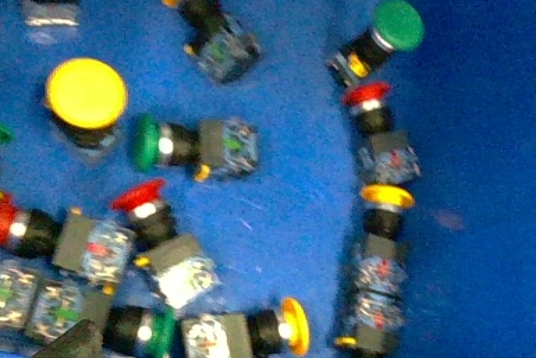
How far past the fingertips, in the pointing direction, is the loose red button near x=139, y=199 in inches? 7.7 inches.
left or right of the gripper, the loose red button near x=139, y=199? Left.
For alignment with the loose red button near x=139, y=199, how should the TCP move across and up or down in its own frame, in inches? Left by 3.2 inches and down by 2.9 inches.
